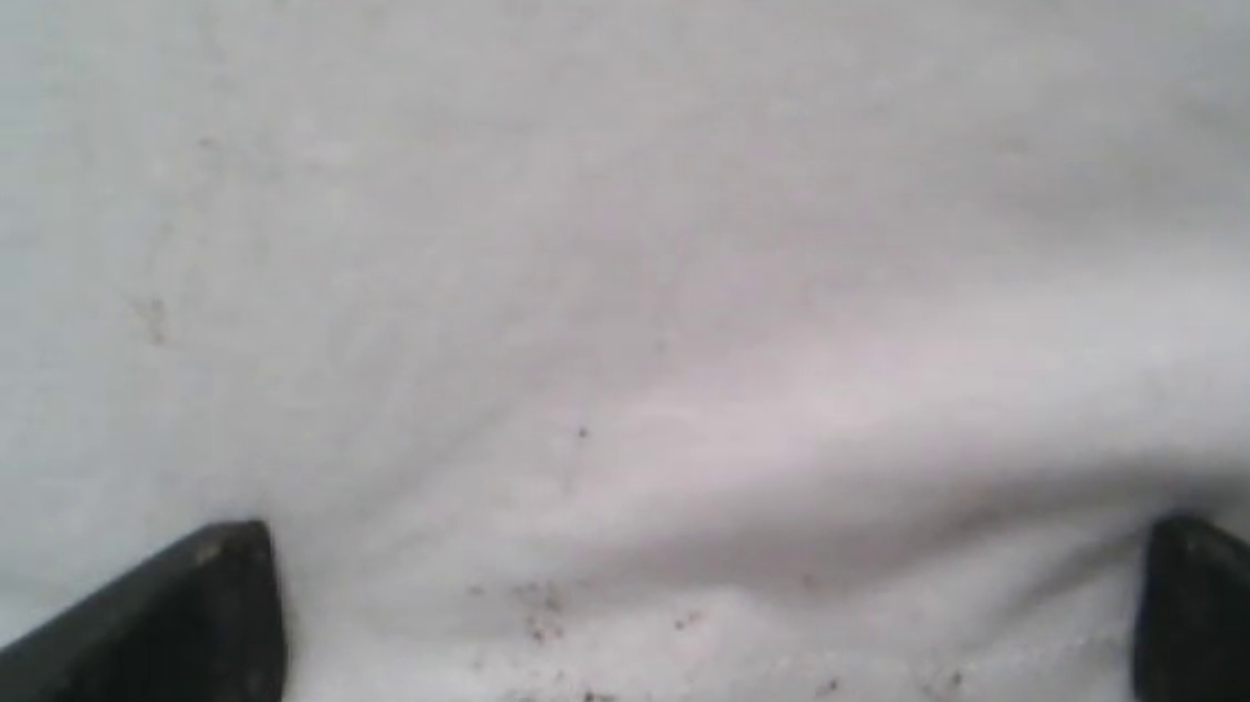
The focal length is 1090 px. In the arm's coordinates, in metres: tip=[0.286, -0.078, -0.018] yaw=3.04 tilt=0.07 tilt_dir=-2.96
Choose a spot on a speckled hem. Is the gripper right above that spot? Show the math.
Speckled hem: pixel (710, 696)
Going straight down, the gripper lands at: (720, 602)
Gap right in the image ≈ -0.001 m
Gap up in the image ≈ -0.008 m
Image right, in the arm's axes = (cos(yaw), sin(yaw)) = (cos(3.04), sin(3.04)) = (-0.995, 0.101)
Image up, in the arm's axes = (-sin(yaw), cos(yaw)) = (-0.101, -0.995)
Move = gap right × image right + gap up × image up = -0.001 × (-0.995, 0.101) + (-0.008) × (-0.101, -0.995) = (0.002, 0.008) m
New position = tip + move = (0.286, -0.078) + (0.002, 0.008) = (0.288, -0.070) m
Length of the move = √(0.002² + 0.008²) = 0.008 m
Lined up (within 0.02 m)? 0.008 < 0.02, so yes
